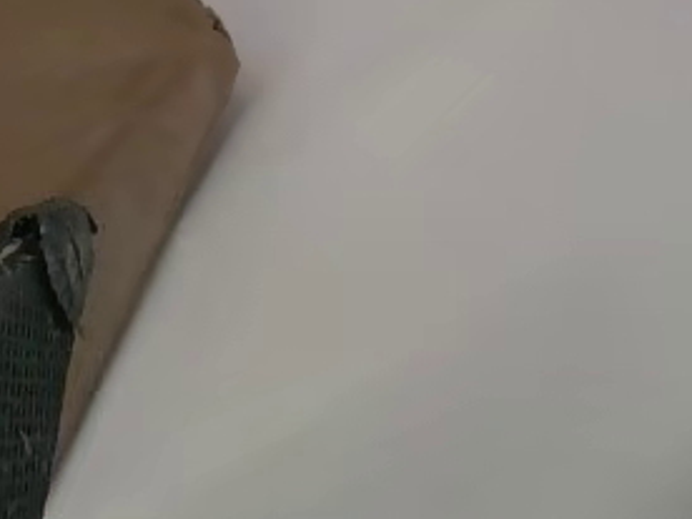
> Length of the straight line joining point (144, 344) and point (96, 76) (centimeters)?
5.9 cm
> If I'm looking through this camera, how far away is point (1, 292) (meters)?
0.080 m
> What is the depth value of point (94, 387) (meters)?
0.204 m
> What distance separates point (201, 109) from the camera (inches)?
9.2 in
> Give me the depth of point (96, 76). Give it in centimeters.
21.3 cm
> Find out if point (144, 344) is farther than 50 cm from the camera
no
